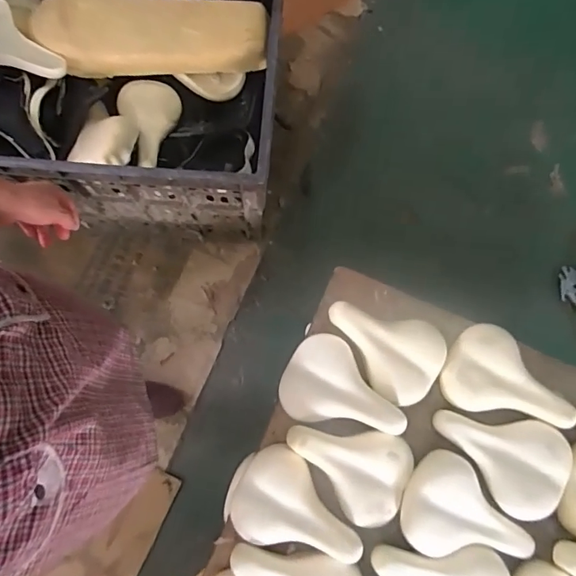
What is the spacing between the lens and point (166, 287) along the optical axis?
4.150ft

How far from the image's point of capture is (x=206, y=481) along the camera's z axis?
112.6 cm

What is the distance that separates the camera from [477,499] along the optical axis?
85.4cm

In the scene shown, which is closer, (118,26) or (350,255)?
(118,26)

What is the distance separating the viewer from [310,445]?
2.757 feet

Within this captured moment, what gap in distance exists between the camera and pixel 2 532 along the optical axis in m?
0.455

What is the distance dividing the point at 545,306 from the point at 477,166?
454mm

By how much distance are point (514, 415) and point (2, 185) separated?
0.943 metres

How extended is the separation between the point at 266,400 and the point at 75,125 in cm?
80.3

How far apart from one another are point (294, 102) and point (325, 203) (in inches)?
12.59

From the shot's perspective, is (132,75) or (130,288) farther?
(130,288)

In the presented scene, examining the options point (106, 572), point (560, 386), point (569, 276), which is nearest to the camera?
point (560, 386)

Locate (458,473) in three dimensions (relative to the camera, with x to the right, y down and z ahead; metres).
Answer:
(0.314, 0.342, 0.859)

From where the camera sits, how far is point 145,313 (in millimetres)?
1259

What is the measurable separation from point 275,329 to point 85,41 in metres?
0.815

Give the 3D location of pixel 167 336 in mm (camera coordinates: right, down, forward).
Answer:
(-325, 130, 1229)

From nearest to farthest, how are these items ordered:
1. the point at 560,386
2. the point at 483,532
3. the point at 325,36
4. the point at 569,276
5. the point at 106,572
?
the point at 483,532, the point at 560,386, the point at 106,572, the point at 569,276, the point at 325,36

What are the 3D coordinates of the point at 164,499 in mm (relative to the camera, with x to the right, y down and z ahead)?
(-310, 526, 1144)

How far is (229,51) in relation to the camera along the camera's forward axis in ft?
3.222

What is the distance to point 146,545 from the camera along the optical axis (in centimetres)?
112.1

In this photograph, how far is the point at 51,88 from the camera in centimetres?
98.2

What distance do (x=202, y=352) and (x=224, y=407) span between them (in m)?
0.155
